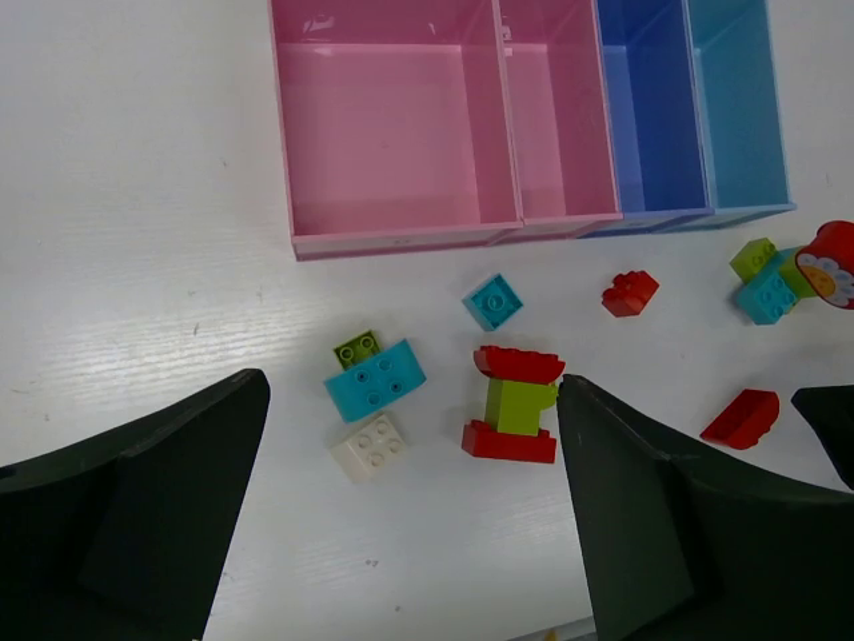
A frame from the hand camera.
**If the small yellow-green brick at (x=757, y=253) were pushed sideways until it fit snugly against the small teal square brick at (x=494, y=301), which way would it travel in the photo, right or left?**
Left.

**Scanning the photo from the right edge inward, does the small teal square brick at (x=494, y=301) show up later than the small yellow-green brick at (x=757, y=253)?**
Yes.

